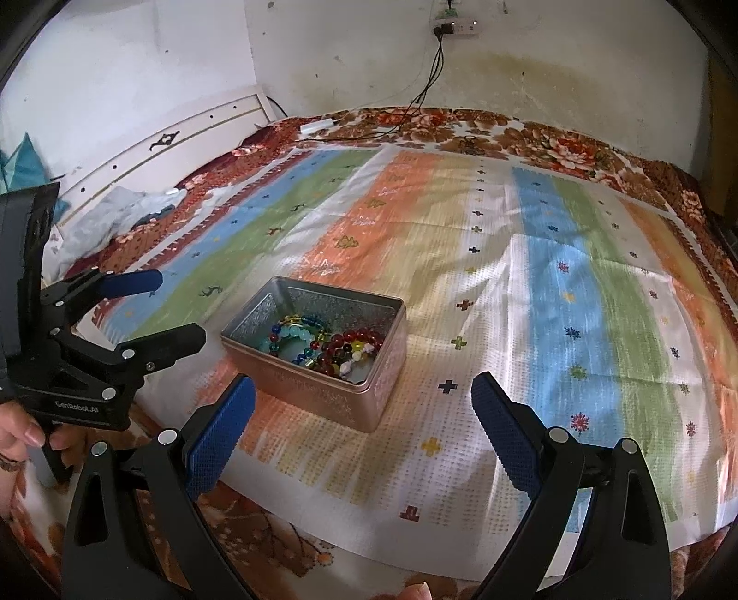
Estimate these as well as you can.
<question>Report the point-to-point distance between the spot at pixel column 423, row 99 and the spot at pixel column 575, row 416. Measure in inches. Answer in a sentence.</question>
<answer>distance from the spot at pixel column 423, row 99 to the spot at pixel column 575, row 416 is roughly 45.5 inches</answer>
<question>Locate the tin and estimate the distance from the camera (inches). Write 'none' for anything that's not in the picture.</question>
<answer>column 322, row 393, 7.6 inches</answer>
